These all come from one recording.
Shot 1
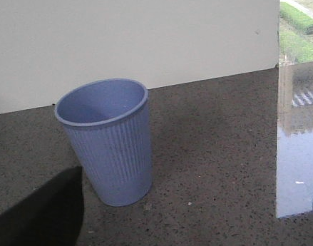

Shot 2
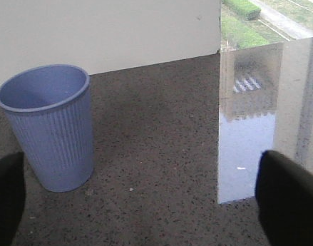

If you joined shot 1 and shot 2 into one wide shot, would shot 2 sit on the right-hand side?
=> yes
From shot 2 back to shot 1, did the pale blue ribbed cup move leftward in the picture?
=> no
